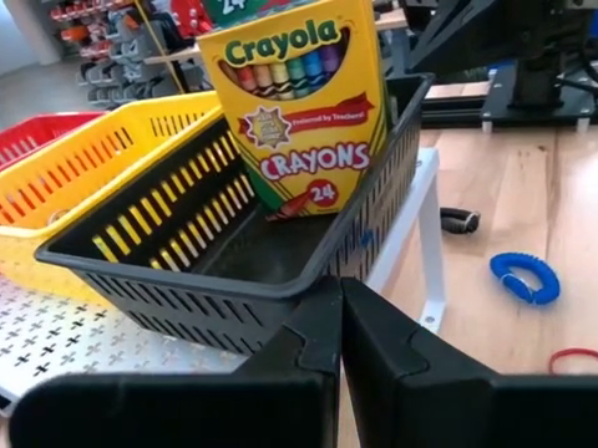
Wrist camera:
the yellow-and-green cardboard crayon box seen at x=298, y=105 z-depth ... 7.1 in.
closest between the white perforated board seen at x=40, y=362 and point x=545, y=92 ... The white perforated board seen at x=40, y=362.
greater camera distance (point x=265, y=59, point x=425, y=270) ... Point x=425, y=270.
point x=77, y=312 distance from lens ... 8.0 in.
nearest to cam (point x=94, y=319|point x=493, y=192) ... Point x=94, y=319.
